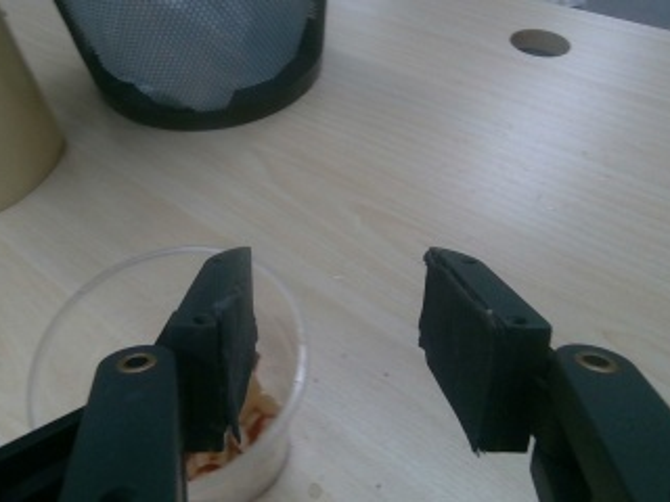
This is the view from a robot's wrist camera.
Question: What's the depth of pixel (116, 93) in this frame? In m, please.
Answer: Around 0.311 m.

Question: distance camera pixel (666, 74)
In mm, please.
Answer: Around 381 mm.

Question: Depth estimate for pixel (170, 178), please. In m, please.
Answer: Around 0.292 m.

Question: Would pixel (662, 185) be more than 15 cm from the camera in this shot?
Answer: Yes.

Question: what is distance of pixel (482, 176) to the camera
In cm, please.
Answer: Around 30.1 cm.

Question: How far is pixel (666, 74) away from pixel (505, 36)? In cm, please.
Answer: Around 12.7 cm.

